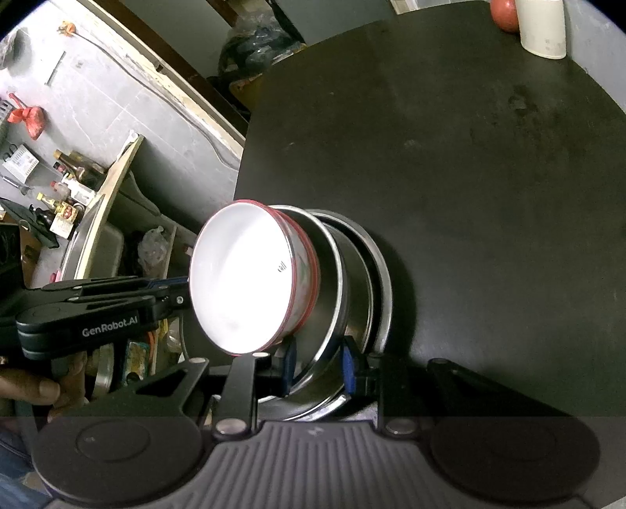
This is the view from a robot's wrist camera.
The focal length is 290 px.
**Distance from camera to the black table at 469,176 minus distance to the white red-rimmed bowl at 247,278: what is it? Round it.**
~7 cm.

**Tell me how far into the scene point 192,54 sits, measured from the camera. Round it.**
~142 cm.

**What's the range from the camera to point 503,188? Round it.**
~21 cm.

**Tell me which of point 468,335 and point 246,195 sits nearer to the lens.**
Point 468,335.

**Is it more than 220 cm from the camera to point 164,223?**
Nope.

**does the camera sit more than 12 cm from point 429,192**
Yep.

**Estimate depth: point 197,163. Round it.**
~100 cm.

